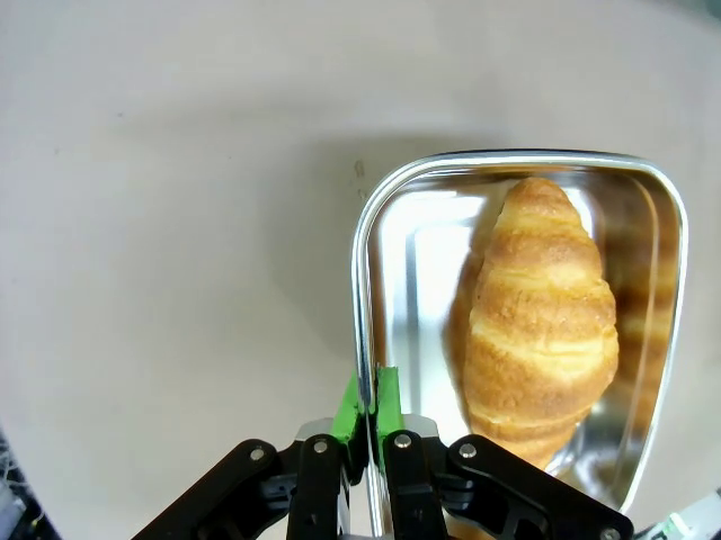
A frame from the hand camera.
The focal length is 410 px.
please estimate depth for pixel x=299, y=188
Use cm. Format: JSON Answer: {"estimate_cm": 21.9}
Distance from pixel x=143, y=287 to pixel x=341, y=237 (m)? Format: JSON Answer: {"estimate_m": 0.124}
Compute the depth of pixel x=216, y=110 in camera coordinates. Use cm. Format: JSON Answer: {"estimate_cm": 20.2}
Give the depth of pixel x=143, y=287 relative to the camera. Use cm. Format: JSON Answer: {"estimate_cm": 22.3}
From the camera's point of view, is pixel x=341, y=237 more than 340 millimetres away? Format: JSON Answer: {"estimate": false}
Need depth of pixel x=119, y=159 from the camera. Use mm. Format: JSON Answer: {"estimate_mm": 202}
